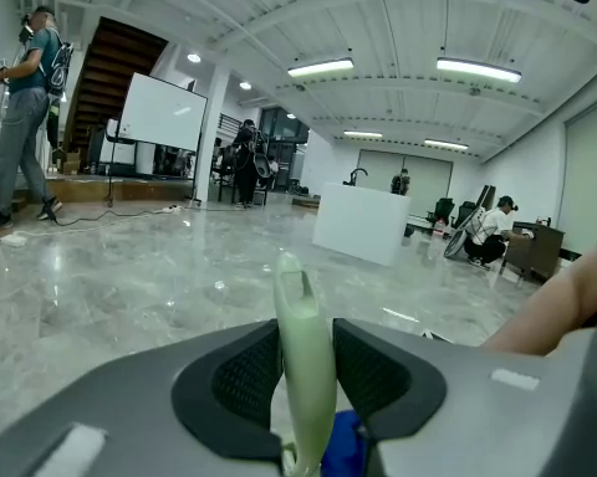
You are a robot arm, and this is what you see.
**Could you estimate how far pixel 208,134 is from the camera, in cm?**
About 278 centimeters

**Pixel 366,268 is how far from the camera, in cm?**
About 125 centimeters

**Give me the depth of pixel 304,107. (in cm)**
About 453 centimeters

